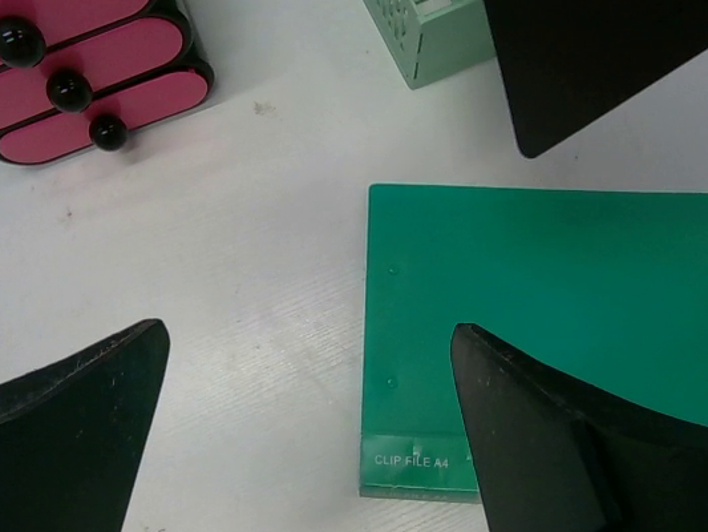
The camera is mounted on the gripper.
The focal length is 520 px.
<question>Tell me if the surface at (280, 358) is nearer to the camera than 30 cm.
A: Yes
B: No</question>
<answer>B</answer>
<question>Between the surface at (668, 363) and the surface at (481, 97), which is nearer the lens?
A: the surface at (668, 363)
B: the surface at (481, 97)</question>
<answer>A</answer>
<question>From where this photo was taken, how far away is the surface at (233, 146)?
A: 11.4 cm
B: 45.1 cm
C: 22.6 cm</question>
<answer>B</answer>
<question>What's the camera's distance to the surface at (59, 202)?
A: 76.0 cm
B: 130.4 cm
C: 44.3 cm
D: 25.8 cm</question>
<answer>C</answer>
